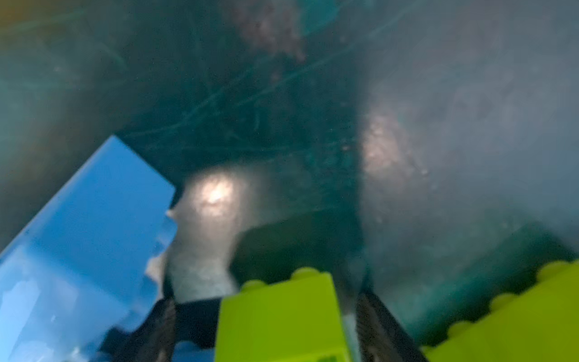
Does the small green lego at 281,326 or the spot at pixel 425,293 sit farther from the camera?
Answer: the spot at pixel 425,293
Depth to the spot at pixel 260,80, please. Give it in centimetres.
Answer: about 6.3 cm
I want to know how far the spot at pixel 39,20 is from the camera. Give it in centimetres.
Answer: about 5.2 cm
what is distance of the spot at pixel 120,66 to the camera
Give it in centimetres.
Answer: about 5.8 cm
